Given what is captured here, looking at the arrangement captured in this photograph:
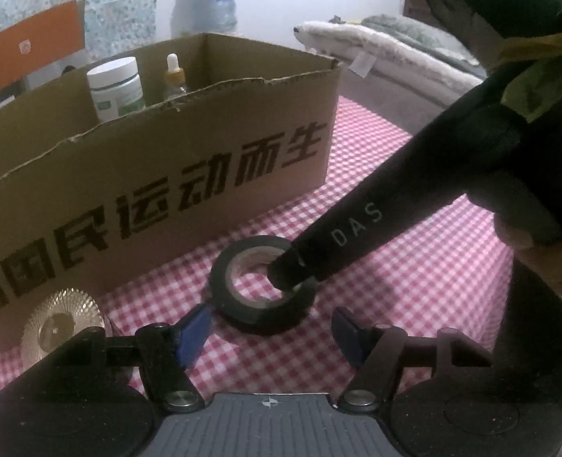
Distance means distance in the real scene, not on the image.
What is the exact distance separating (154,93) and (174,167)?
0.213m

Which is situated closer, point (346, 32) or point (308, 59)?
point (308, 59)

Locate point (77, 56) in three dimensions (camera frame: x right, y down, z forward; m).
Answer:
(-0.704, -0.618, 0.755)

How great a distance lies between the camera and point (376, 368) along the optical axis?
75 mm

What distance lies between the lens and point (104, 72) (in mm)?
210

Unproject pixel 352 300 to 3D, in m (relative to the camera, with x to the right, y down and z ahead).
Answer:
(0.045, 0.045, 0.183)

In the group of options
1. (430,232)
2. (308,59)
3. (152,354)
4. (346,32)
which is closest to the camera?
(152,354)

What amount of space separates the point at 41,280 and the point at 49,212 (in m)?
0.048

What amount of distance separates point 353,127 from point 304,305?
0.825 ft

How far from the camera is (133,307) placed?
17.3 centimetres

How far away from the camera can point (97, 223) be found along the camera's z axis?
14.2 centimetres

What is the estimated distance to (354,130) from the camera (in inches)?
13.25

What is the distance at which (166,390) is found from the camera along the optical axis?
0.061 m

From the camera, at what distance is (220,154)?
16.9cm

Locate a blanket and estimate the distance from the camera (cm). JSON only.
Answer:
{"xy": [390, 41], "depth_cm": 52.2}

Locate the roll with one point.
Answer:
[262,286]

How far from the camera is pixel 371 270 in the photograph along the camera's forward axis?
19.9 cm

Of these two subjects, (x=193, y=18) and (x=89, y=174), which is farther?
(x=193, y=18)

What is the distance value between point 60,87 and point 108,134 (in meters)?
0.215
